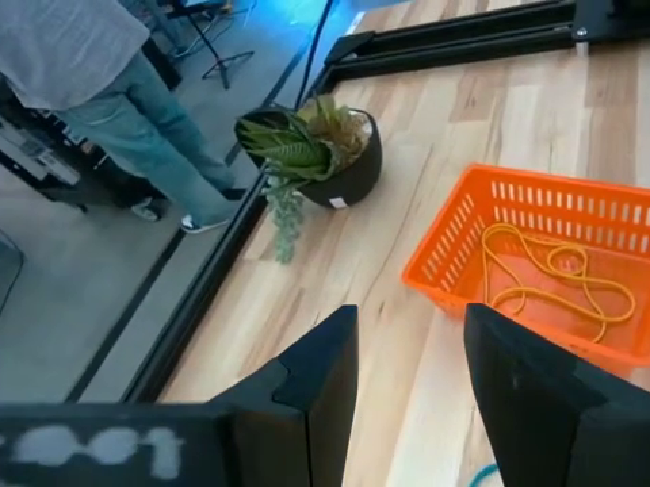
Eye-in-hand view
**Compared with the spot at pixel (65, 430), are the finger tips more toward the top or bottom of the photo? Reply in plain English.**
The finger tips are nearer the top of the photo than the spot at pixel (65, 430).

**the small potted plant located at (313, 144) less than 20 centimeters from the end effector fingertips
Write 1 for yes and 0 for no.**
0

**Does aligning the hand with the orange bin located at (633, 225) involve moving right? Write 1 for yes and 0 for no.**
1

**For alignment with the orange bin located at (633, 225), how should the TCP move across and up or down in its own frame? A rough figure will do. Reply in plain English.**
In the gripper frame, pointing the fingers straight at the orange bin located at (633, 225) calls for a shift of 16 centimeters to the right and 3 centimeters down.

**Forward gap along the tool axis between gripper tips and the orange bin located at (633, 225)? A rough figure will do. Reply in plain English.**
The along-axis distance from the fingertips to the orange bin located at (633, 225) works out to 18 centimeters.

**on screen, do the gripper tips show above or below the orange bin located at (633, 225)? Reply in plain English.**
In the 2D image, the gripper tips are below the orange bin located at (633, 225).

